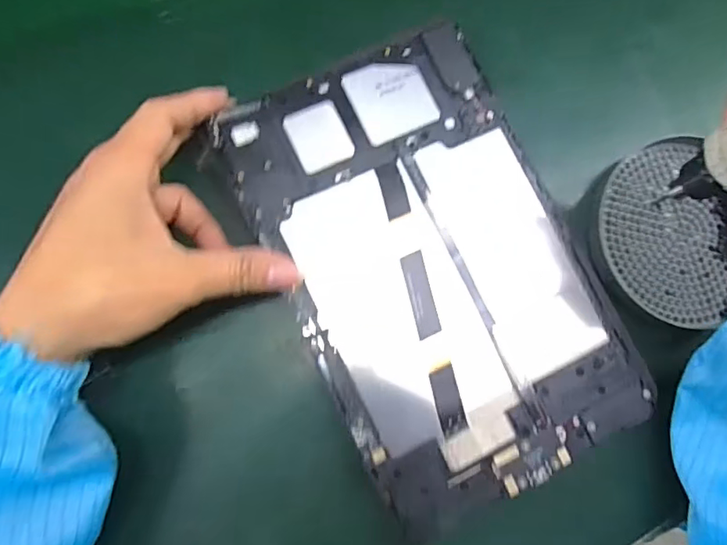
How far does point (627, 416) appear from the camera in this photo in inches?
10.47

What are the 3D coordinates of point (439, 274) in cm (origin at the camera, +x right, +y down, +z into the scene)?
(4.1, 0.1, 28.0)

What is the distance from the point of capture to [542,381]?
268mm

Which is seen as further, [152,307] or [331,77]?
[331,77]

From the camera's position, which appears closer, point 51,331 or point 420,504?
point 51,331

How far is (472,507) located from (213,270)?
167 millimetres

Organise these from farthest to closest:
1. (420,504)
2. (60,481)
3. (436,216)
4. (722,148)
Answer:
(436,216), (420,504), (60,481), (722,148)

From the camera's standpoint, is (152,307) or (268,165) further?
(268,165)

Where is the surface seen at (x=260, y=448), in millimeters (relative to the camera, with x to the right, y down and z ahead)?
(-52, 93, 293)

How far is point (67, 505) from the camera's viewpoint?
23.4 centimetres

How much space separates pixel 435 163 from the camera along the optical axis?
0.948ft

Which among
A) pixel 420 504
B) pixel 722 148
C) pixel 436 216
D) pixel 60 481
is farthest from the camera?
pixel 436 216

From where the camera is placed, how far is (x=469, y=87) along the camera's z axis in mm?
291

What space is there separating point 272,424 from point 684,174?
24.3cm

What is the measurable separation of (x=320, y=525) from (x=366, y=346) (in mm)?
99

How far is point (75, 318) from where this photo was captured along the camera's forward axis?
0.725ft

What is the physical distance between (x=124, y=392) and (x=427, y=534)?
0.17 m

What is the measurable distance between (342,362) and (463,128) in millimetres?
140

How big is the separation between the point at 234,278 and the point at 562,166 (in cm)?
19.9

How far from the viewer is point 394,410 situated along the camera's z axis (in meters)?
0.27

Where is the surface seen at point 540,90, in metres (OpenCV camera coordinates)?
(0.110, -0.113, 0.324)

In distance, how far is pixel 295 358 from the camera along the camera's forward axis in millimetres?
301

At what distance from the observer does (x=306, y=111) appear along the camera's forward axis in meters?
0.29
